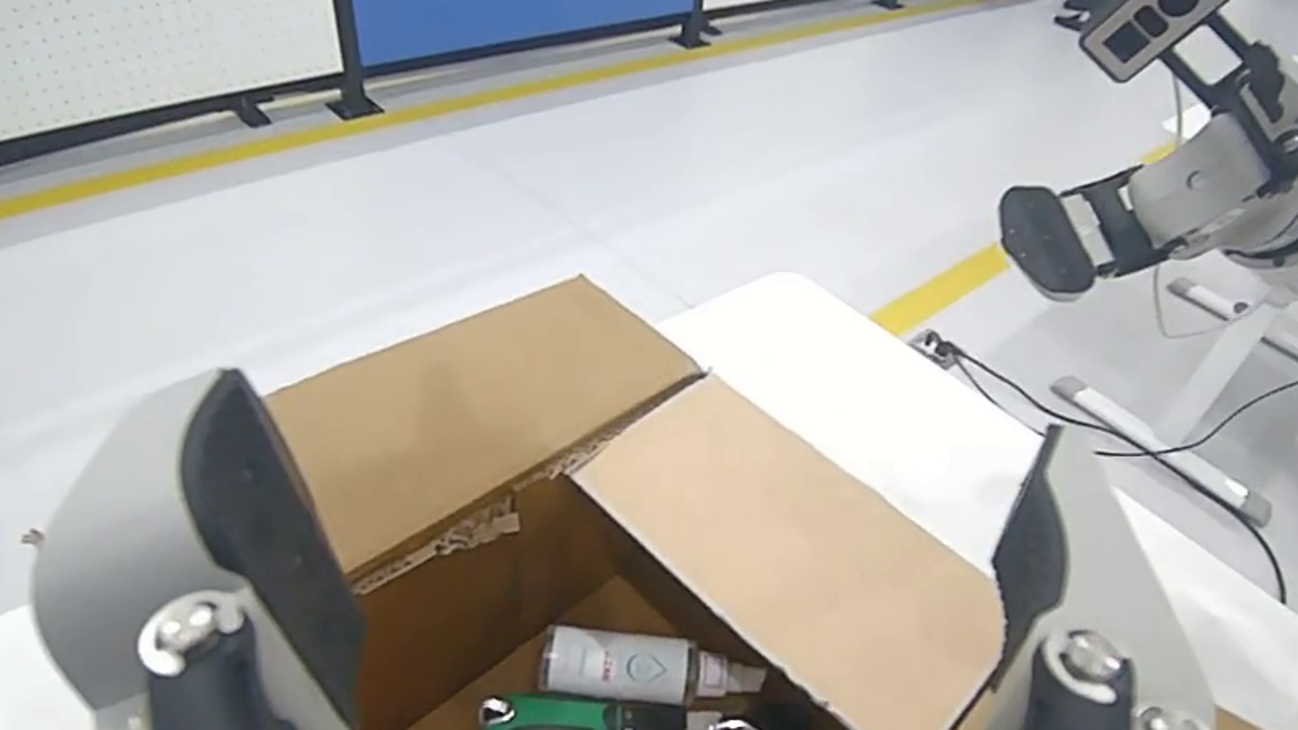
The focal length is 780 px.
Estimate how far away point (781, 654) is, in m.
0.363
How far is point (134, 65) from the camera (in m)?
2.039
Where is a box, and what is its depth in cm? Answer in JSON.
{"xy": [520, 468], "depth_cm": 41.7}
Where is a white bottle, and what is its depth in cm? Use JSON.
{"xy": [600, 665], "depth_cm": 46.6}
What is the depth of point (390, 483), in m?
0.396
